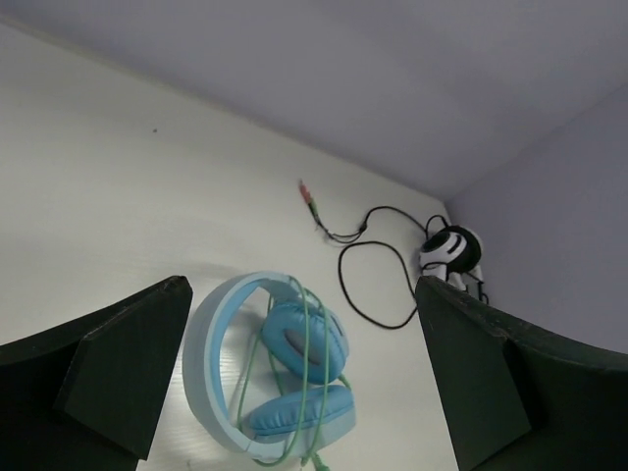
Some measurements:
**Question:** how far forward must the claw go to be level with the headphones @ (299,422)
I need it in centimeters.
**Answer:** 1.0 cm

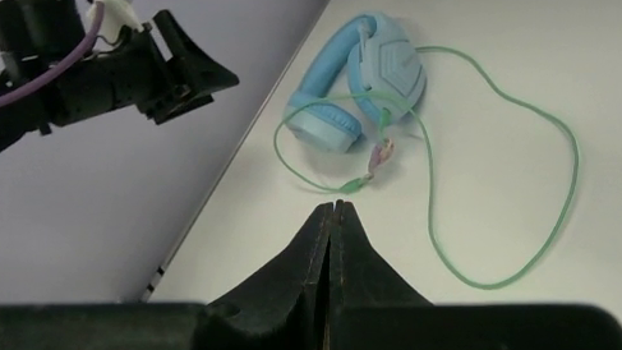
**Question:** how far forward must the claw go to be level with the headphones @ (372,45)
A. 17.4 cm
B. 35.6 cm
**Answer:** B

